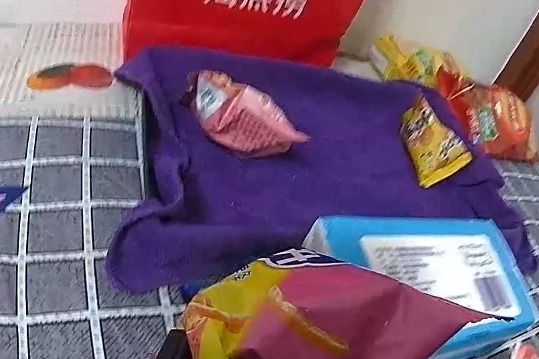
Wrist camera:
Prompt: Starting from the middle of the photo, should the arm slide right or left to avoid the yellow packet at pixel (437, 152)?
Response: Left

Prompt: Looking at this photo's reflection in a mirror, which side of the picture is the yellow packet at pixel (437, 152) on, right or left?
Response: Left

